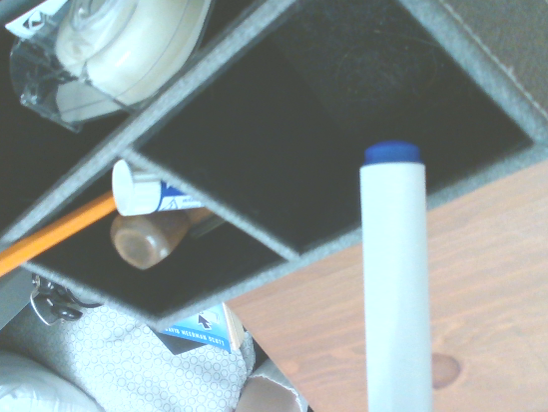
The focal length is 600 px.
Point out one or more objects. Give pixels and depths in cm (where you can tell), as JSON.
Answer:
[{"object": "marker", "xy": [395, 293]}, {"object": "tape dispenser", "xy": [124, 37]}, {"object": "orange pencil", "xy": [20, 252], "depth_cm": 22.7}, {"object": "small brown bottle", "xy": [150, 241], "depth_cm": 23.9}]

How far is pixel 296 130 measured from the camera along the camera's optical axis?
236 mm

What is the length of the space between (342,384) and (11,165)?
205 millimetres

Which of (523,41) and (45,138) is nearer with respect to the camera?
(523,41)

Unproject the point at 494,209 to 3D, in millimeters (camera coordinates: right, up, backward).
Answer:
(88, -1, -246)

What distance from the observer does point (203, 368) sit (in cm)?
94.8

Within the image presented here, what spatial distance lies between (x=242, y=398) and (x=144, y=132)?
853mm

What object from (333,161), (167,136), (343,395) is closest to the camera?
(167,136)

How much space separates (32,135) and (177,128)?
0.093 metres

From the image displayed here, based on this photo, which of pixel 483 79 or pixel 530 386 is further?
pixel 530 386

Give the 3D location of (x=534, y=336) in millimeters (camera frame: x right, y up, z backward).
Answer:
(114, -57, -272)

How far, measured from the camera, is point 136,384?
3.203 feet

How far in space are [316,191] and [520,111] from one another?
3.71 inches

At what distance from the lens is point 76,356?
986 millimetres

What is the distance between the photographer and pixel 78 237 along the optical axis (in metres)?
0.265

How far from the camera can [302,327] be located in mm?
325

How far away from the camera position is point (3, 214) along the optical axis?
0.244 m

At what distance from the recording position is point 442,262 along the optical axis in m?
0.269
